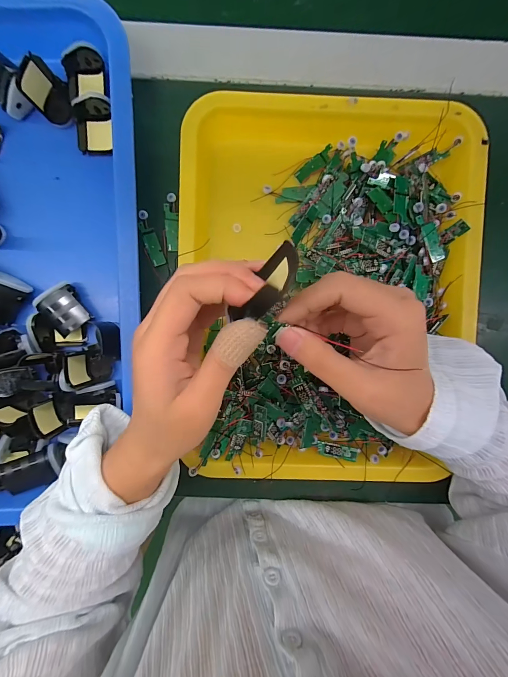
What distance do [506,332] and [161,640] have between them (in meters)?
0.385

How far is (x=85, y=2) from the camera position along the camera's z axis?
0.242m

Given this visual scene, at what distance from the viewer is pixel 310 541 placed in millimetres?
253

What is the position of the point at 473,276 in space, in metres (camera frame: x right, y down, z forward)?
(0.192, -0.054, 0.265)

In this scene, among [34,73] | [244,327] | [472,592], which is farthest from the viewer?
[34,73]

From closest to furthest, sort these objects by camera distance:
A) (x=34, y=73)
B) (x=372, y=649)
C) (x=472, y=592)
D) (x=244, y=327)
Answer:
(x=244, y=327)
(x=372, y=649)
(x=472, y=592)
(x=34, y=73)

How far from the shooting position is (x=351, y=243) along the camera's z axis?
0.917 feet

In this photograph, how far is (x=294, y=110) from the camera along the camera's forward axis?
26.3 cm

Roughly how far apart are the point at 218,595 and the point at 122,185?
321 millimetres

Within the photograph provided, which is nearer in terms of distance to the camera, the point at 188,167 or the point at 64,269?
the point at 188,167

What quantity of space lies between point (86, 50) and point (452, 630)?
0.494 m

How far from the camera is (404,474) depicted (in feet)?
0.894

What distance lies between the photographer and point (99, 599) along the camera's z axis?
0.228 m

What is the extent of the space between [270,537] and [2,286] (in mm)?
319

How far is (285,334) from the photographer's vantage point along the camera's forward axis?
16.0 centimetres

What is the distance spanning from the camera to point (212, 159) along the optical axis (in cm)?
27.0

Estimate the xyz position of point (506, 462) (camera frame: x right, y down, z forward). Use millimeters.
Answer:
(173, 85, 207)

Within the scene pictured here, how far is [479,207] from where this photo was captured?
0.263 m

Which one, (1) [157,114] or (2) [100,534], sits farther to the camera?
(1) [157,114]

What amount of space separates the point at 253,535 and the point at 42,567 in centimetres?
15.2

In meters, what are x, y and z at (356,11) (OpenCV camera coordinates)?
(0.455, -1.450, 1.342)

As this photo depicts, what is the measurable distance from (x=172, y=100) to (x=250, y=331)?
0.894 ft

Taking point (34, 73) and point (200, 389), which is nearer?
point (200, 389)
